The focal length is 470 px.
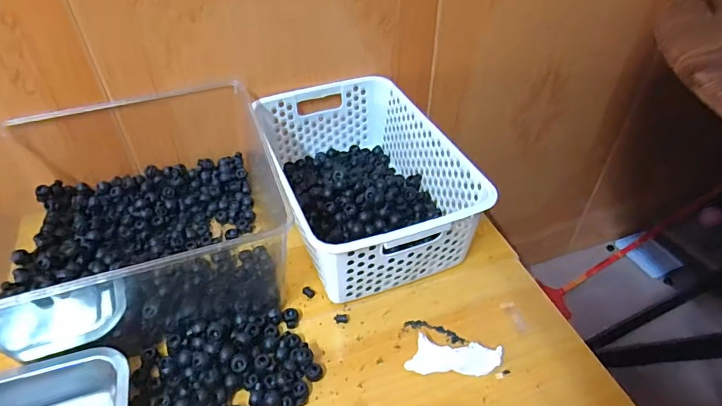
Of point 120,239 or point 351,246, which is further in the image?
point 120,239

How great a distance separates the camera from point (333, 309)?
0.523m

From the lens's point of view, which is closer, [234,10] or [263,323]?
[263,323]

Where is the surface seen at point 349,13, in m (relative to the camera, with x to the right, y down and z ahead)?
(-0.015, -0.252, 0.634)

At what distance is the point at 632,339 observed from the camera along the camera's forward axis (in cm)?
135.9

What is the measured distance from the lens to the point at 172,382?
44.8cm

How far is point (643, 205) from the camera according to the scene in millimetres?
1302

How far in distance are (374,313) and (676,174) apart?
966 millimetres

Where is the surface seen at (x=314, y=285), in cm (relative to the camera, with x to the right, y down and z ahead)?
(-5.5, 9.8, 55.5)

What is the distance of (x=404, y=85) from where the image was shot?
72.0 centimetres

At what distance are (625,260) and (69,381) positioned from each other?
129.5 centimetres

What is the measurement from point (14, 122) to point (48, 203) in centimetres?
10.5

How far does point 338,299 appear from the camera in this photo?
515 mm

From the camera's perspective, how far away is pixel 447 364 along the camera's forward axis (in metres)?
0.469

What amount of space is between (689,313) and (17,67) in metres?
1.453

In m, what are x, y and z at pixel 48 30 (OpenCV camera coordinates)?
(-0.349, -0.192, 0.521)

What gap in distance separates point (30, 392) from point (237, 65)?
0.425 meters

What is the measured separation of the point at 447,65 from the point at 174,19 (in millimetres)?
409

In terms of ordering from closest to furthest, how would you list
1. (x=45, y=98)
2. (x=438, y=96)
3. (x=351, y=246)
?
(x=351, y=246) < (x=45, y=98) < (x=438, y=96)

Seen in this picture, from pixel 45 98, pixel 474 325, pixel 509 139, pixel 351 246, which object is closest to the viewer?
pixel 351 246

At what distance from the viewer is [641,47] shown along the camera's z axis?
2.627 feet

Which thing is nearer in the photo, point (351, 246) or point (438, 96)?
point (351, 246)

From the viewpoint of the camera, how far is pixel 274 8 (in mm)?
589
